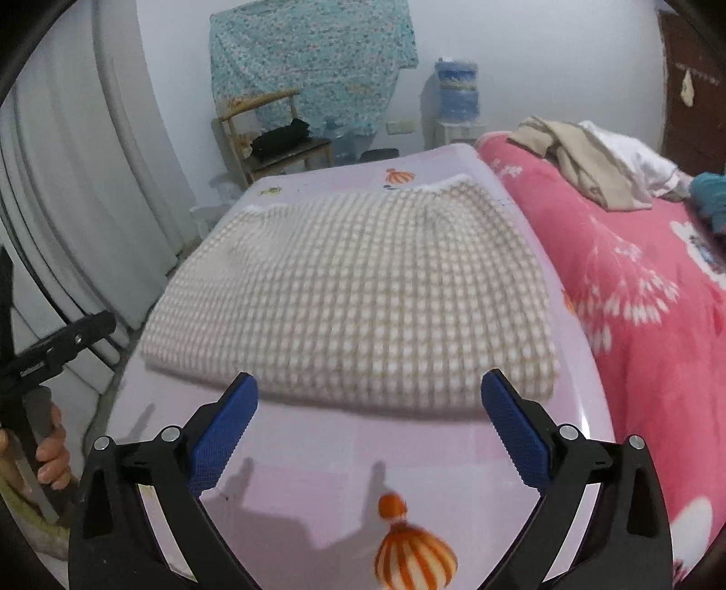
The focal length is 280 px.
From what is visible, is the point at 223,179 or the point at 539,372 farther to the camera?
the point at 223,179

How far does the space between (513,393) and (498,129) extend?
6.249 ft

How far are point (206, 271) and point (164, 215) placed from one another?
150.8 centimetres

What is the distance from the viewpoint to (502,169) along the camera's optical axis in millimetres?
463

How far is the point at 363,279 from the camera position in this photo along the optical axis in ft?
0.803

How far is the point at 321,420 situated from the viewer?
22.6 cm

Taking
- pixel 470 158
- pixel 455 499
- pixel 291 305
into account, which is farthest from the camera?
pixel 470 158

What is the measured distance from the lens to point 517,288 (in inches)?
8.30

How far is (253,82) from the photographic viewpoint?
51.21 inches

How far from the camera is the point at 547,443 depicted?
0.060 m

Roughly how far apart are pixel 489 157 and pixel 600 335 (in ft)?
1.518

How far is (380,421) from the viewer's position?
218 mm

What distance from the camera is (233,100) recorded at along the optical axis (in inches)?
48.18

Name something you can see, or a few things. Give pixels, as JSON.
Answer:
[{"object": "pink bedspread", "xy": [644, 290]}]

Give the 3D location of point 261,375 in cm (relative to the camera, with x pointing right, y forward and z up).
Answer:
(-9.4, 22.3, -6.7)

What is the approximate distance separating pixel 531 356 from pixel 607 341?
12.1 centimetres

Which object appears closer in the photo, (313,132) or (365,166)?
(365,166)

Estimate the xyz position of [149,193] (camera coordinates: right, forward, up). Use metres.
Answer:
(-1.301, 1.178, 0.619)
